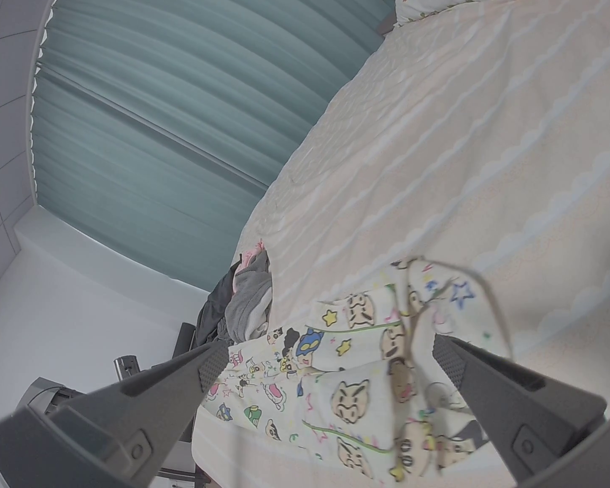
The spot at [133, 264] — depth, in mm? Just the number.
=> 2175
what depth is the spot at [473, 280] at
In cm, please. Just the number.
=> 16.0
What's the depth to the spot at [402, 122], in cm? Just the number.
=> 35.5
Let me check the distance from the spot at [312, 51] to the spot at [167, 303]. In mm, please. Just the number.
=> 2691
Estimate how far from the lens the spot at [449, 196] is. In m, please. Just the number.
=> 0.214
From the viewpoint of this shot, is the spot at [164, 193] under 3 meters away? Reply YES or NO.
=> YES
